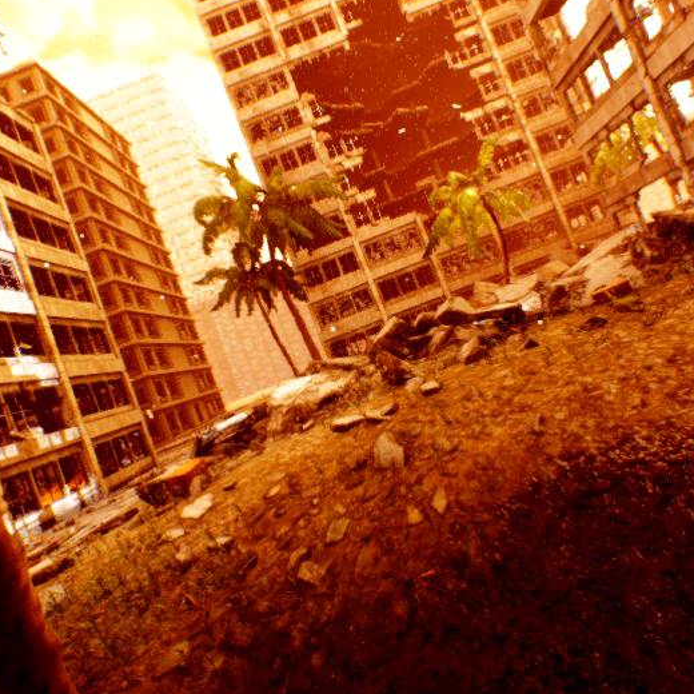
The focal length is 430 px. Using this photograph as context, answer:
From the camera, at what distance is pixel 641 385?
420 centimetres

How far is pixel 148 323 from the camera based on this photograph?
142 feet

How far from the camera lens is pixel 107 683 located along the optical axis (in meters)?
3.66

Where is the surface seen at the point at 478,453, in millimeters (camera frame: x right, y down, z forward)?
(1357, 1082, 4402)

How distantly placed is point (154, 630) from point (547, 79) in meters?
24.1

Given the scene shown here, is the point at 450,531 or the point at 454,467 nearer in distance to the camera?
the point at 450,531

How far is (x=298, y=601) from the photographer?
4013 millimetres

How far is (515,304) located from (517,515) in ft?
20.0

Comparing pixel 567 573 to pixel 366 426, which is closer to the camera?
pixel 567 573

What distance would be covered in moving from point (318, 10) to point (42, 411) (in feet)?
112

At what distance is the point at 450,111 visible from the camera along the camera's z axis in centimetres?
4381

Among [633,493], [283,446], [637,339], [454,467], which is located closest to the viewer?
[633,493]

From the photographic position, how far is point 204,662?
3679mm

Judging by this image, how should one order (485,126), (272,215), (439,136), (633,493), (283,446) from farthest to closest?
(439,136) → (485,126) → (272,215) → (283,446) → (633,493)

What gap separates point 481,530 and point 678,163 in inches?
659

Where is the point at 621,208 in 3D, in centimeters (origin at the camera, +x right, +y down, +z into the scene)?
(1198, -605, 1823)

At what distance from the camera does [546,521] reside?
3590 mm

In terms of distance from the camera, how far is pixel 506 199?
21.9 metres

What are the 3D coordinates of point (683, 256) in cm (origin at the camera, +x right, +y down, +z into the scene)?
(532, -143, 659)

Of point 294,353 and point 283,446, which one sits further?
point 294,353

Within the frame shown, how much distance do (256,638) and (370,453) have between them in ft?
7.72

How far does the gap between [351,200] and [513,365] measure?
1134 inches

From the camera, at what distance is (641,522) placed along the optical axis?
3.29 metres
